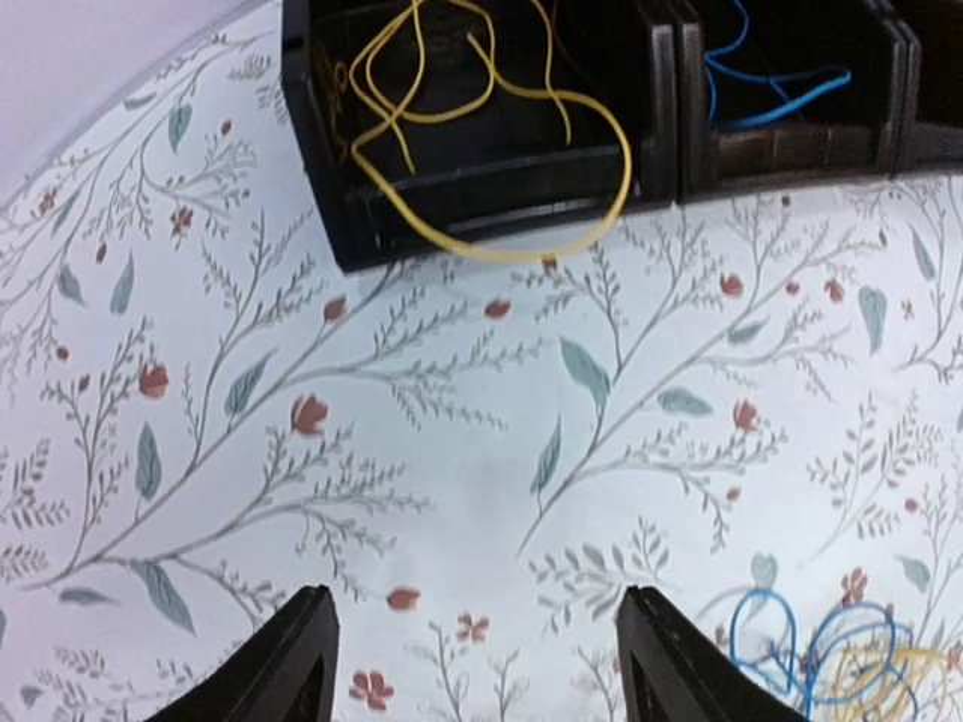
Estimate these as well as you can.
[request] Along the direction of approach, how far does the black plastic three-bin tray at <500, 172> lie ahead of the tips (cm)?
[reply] 10.3
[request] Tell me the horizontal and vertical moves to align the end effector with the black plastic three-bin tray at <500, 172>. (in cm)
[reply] right 0.7, up 7.2
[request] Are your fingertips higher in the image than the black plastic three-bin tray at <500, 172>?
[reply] no
